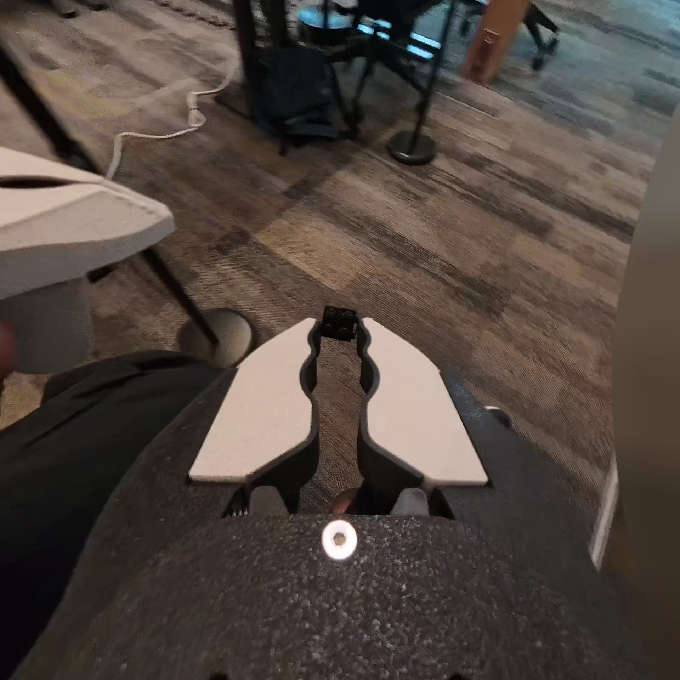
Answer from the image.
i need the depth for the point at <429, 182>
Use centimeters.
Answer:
Its depth is about 130.9 cm.
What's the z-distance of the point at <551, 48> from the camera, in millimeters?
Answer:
Close to 2017 mm.
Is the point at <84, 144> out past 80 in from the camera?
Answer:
no
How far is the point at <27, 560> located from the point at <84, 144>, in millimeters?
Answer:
Roughly 1771 mm in a straight line.
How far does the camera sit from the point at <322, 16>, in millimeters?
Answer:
Around 1812 mm.
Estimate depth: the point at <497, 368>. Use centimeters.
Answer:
That's 92.4 cm.
